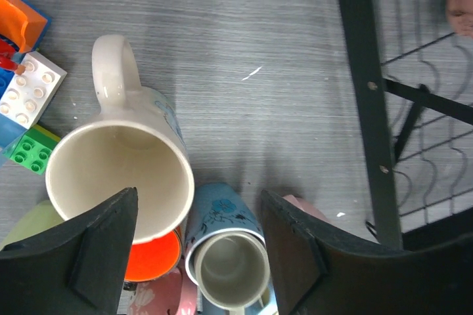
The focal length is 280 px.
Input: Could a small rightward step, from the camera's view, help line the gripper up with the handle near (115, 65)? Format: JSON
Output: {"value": "no"}
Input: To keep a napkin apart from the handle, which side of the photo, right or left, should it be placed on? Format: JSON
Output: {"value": "right"}
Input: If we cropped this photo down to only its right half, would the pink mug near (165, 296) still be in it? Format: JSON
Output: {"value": "no"}
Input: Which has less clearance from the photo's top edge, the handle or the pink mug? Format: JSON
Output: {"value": "the handle"}
